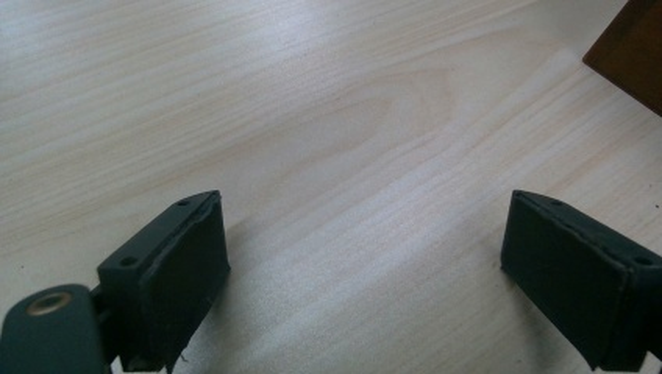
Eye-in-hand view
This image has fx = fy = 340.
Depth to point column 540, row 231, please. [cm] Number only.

7.7

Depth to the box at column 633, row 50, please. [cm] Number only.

12.6

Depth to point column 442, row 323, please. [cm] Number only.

9.3

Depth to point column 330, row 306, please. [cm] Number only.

9.5

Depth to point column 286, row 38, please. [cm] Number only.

14.9

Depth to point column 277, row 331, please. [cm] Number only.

9.2

